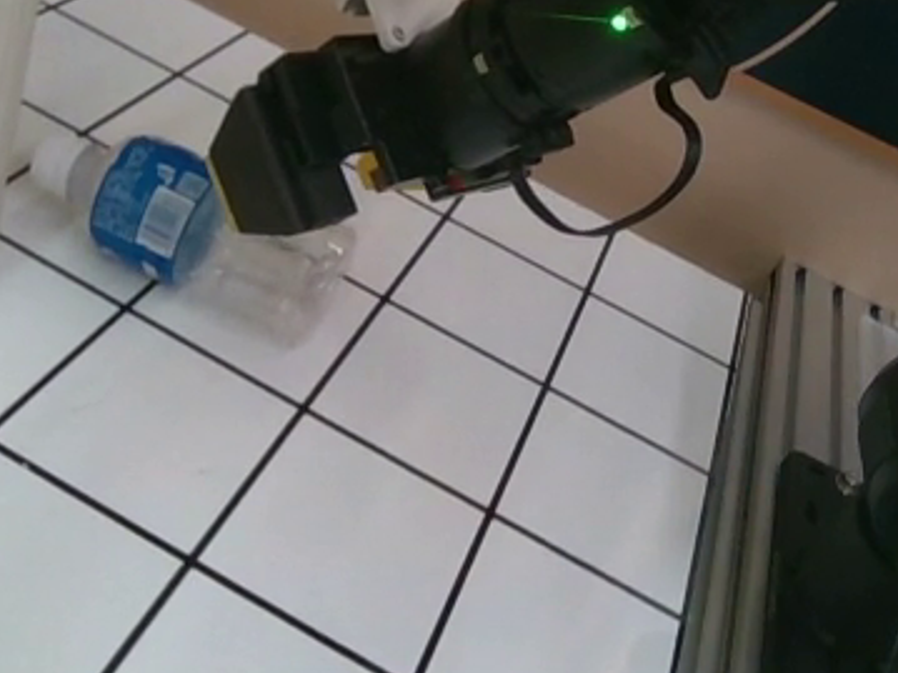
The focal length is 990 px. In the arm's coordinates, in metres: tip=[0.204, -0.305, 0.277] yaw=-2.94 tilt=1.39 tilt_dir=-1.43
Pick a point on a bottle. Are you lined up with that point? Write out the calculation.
Bottle: at (143, 196)
Spot straight below the gripper: below the picture
Offset right in the picture: about -0.073 m
Offset up in the picture: about 0.331 m
Picture right, in the arm's axes = (cos(yaw), sin(yaw)) = (cos(-2.94), sin(-2.94)) = (-0.980, -0.200)
Picture up, in the arm's axes = (-sin(yaw), cos(yaw)) = (0.200, -0.980)
Move = offset right * picture right + offset up * picture up = -0.073 * (-0.980, -0.200) + 0.331 * (0.200, -0.980) = (0.138, -0.310) m
Goal = tip + move = (0.204, -0.305) + (0.138, -0.310) = (0.342, -0.615) m
Distance to move = sqrt(0.138^2 + (-0.310)^2) = 0.339 m
Lined up (within 0.02 m)? 0.339 >= 0.02, so no
